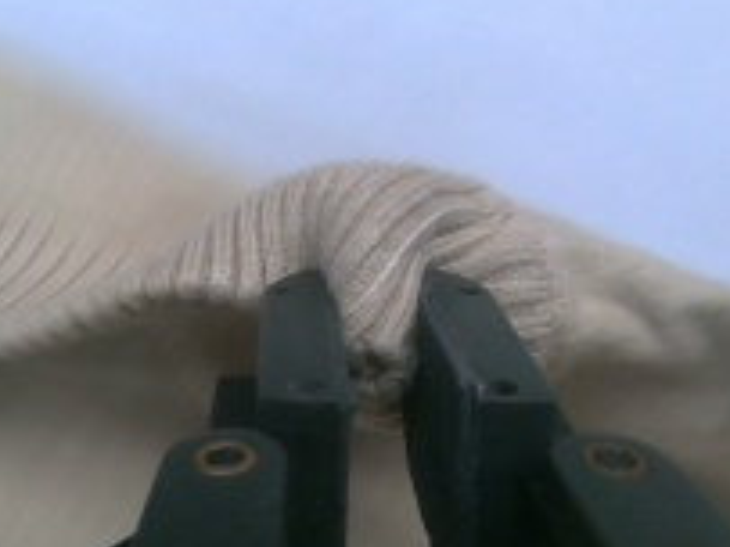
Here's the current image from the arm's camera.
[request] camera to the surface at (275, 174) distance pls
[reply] I'd say 0.172 m.
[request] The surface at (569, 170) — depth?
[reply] I'd estimate 0.178 m.
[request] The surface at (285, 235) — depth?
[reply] I'd estimate 0.134 m.
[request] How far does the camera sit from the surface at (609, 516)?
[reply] Somewhere near 0.066 m.
